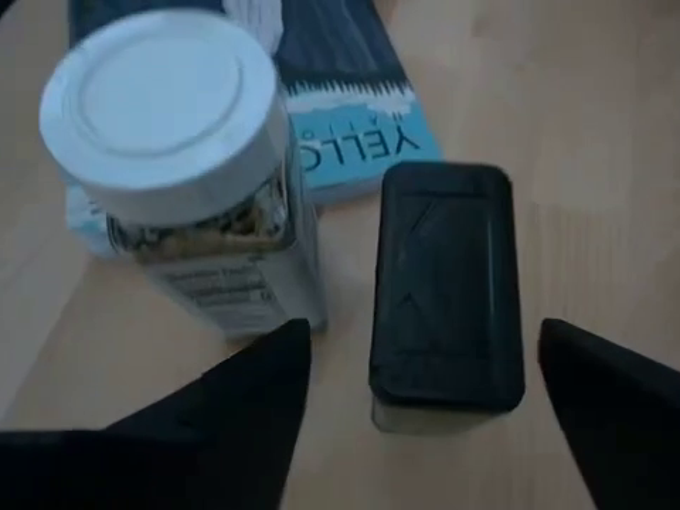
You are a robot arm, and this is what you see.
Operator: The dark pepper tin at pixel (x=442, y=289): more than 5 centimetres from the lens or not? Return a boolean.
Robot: true
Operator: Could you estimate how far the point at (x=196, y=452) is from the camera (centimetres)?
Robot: 5.6 centimetres
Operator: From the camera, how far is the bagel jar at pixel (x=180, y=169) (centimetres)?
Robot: 8.3 centimetres
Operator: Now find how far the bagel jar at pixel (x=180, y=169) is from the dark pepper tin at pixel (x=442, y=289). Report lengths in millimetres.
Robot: 55 millimetres
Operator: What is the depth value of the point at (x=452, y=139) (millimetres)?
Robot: 210 millimetres
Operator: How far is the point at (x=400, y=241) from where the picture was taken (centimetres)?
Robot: 9.9 centimetres
